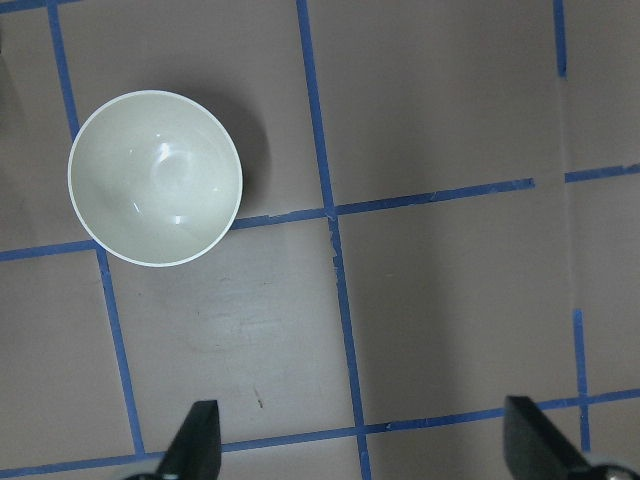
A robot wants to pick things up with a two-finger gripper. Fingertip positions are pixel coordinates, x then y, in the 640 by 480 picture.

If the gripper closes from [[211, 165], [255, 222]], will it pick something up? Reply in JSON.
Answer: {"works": false, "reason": "off_balance"}

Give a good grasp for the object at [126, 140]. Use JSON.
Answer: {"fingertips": [[163, 84], [165, 155]]}

